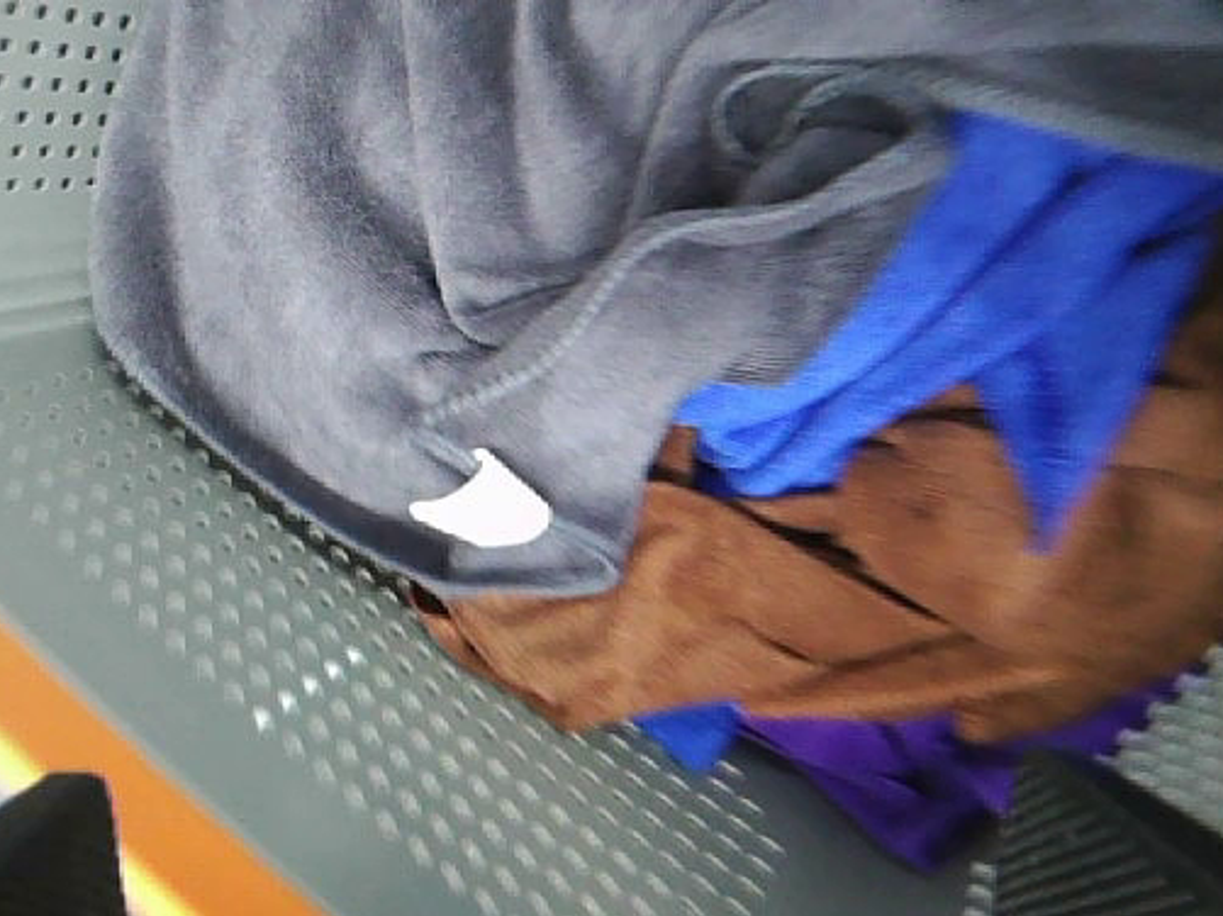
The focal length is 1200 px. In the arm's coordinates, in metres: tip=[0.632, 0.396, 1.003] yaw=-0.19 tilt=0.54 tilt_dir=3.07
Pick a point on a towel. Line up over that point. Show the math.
Towel: at (432, 242)
Where the gripper would land: (995, 352)
Gap right in the picture ≈ -0.140 m
Gap up in the picture ≈ 0.016 m
Picture right, in the arm's axes = (cos(yaw), sin(yaw)) = (cos(-0.19), sin(-0.19)) = (0.982, -0.189)
Picture up, in the arm's axes = (-sin(yaw), cos(yaw)) = (0.189, 0.982)
Move = gap right · picture right + gap up · picture up = -0.140 · (0.982, -0.189) + 0.016 · (0.189, 0.982) = (-0.134, 0.042) m
Goal = tip + move = (0.632, 0.396) + (-0.134, 0.042) = (0.498, 0.438) m
Length of the move = √((-0.134)² + 0.042²) = 0.140 m
Lined up before the move (within 0.02 m)? 0.140 ≥ 0.02, so no
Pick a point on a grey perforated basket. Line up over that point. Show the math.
Grey perforated basket: at (388, 778)
Where the gripper would land: (995, 352)
Gap right in the picture ≈ -0.110 m
Gap up in the picture ≈ -0.105 m
Picture right, in the arm's axes = (cos(yaw), sin(yaw)) = (cos(-0.19), sin(-0.19)) = (0.982, -0.189)
Picture up, in the arm's axes = (-sin(yaw), cos(yaw)) = (0.189, 0.982)
Move = gap right · picture right + gap up · picture up = -0.110 · (0.982, -0.189) + (-0.105) · (0.189, 0.982) = (-0.128, -0.082) m
Goal = tip + move = (0.632, 0.396) + (-0.128, -0.082) = (0.504, 0.314) m
Length of the move = √((-0.128)² + (-0.082)²) = 0.152 m
Lined up before the move (within 0.02 m)? 0.152 ≥ 0.02, so no
